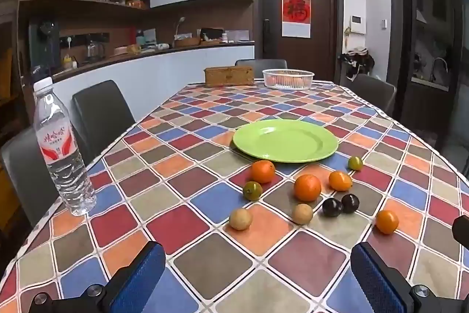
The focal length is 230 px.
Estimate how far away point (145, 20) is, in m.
1.78
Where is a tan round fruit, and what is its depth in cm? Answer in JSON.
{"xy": [241, 218], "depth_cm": 26.4}
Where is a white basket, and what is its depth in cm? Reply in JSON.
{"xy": [275, 77], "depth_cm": 97.6}
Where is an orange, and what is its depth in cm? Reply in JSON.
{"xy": [308, 187], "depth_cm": 30.4}
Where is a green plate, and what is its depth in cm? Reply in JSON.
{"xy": [275, 140], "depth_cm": 48.3}
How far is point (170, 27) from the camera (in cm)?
187.1
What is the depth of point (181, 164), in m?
0.41
